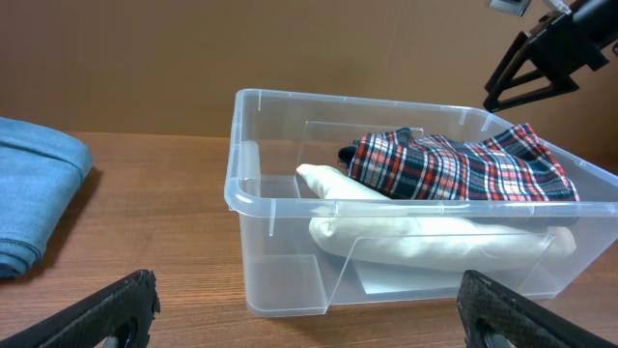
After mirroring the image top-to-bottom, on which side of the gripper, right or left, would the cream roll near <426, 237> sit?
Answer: Right
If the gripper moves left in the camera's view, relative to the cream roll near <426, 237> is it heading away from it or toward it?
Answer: Away from it
